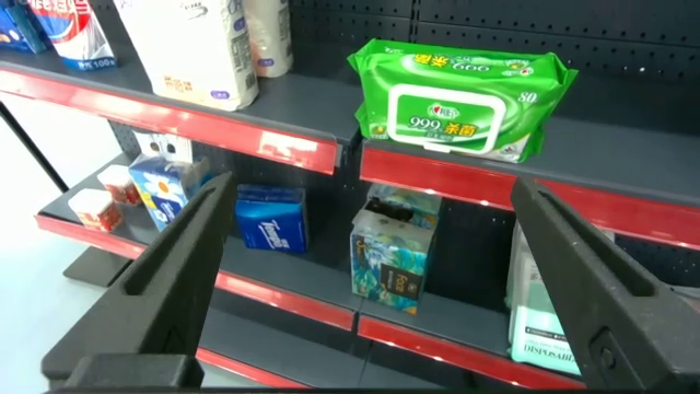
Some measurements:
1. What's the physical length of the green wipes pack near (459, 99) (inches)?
It measures roughly 7 in.
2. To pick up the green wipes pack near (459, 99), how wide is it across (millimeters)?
108 mm, roughly.
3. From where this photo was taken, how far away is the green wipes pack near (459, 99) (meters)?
Roughly 0.35 m.
